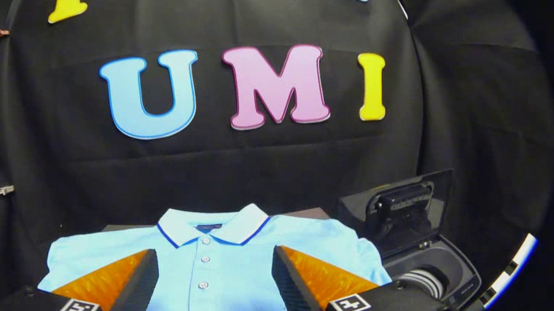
Could you estimate how far the point at <369, 73> is from the camera, in inches?
34.2
Locate the shirt and estimate the distance from the camera (inches).
<212, 287>, 7.9 in
